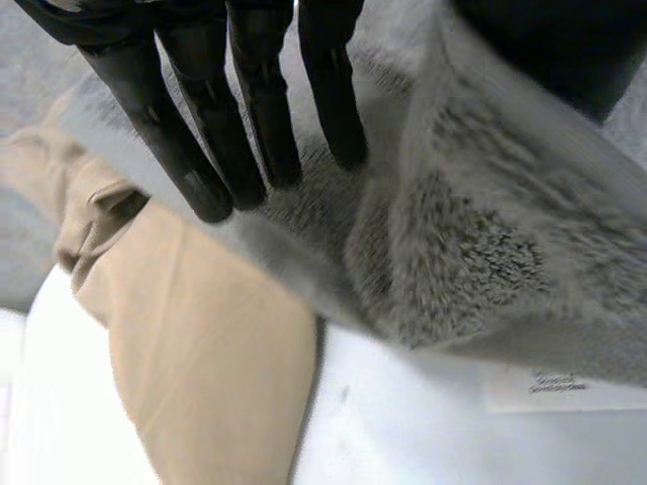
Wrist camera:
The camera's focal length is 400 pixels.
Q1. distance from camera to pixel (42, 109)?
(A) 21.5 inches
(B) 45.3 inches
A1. (A) 21.5 inches

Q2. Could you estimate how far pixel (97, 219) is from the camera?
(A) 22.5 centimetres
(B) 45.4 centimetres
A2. (A) 22.5 centimetres

